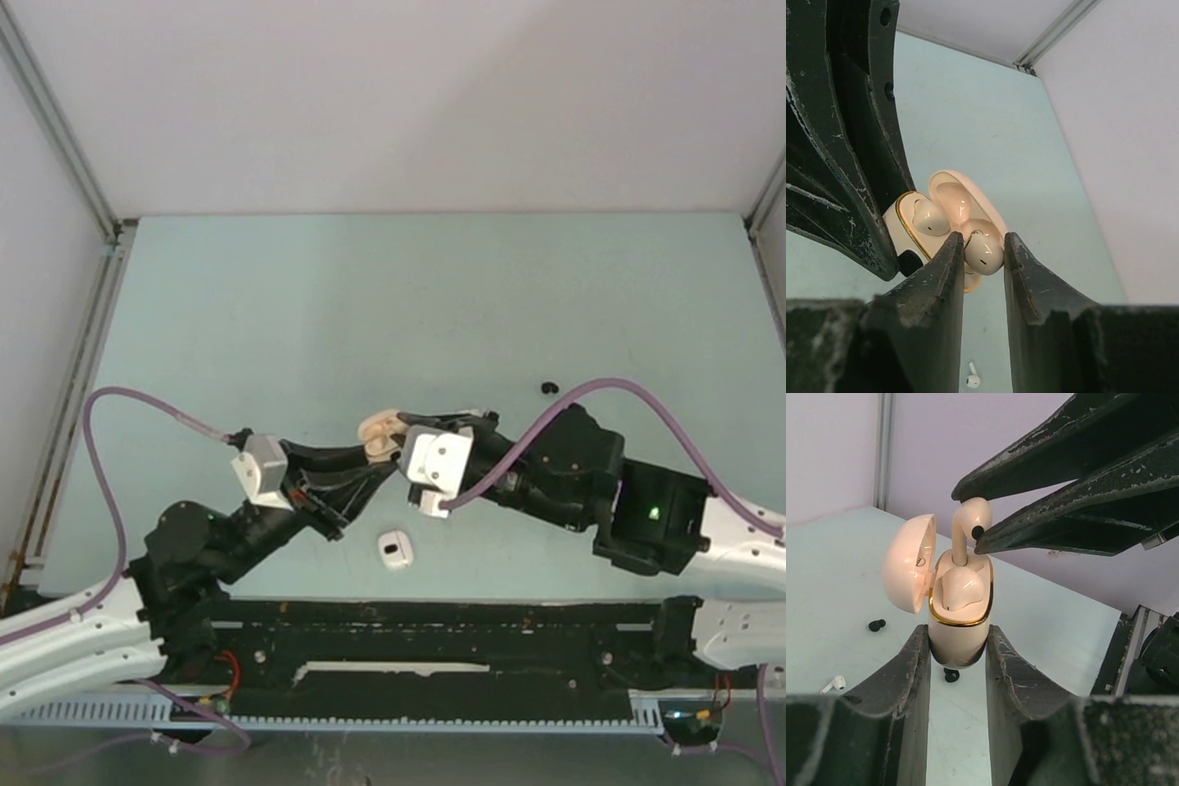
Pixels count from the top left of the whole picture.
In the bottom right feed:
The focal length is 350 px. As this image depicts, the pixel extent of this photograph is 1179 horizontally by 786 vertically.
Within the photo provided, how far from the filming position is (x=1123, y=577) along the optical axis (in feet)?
2.540

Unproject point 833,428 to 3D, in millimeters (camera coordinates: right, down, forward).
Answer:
(-337, -362, 773)

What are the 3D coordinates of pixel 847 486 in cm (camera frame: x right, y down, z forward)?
(-34.4, -26.2, 87.9)

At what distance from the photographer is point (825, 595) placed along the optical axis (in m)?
0.586

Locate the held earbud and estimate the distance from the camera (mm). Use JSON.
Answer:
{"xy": [973, 515], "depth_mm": 125}

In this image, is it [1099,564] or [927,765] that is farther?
[1099,564]

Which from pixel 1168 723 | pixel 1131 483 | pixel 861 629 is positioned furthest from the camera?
pixel 861 629

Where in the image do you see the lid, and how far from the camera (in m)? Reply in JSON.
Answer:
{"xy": [906, 562], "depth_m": 0.113}

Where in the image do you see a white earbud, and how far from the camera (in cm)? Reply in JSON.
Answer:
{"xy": [836, 683], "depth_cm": 43.0}

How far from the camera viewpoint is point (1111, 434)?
13.1 centimetres

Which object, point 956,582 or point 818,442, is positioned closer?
point 956,582

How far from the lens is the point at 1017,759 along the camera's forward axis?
0.203 feet

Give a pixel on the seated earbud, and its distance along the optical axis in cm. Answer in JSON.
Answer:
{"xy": [962, 587], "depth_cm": 11.7}

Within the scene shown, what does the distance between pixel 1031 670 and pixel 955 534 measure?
0.056 meters

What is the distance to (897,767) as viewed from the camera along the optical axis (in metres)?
0.063

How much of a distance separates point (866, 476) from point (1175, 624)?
2.647 ft

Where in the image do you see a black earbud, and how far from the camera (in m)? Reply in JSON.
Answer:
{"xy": [877, 626], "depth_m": 0.538}

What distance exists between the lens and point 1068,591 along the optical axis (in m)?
0.780

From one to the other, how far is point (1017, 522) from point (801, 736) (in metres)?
0.103

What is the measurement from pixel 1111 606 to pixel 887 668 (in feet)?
2.569

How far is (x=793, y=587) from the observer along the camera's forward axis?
0.588 metres

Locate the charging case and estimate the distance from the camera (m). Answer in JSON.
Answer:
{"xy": [960, 627], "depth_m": 0.115}

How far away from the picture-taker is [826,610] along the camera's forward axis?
1.826 ft
